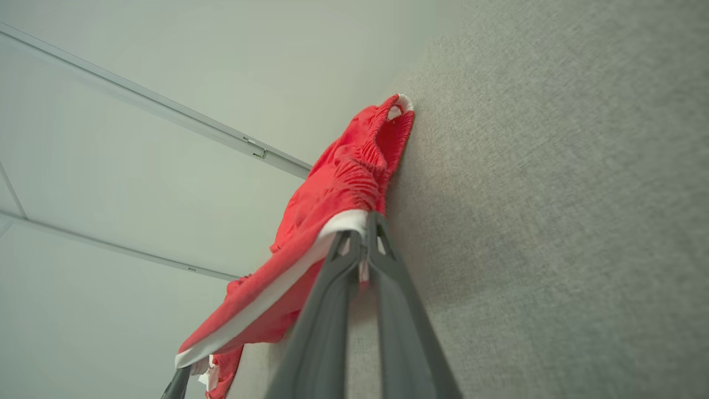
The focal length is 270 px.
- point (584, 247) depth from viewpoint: 4 inches
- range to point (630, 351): 3 inches
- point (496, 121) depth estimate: 6 inches
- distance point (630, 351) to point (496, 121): 5 inches
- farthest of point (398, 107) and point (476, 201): point (398, 107)
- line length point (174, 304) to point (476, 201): 56 inches
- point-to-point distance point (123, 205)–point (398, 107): 43 inches
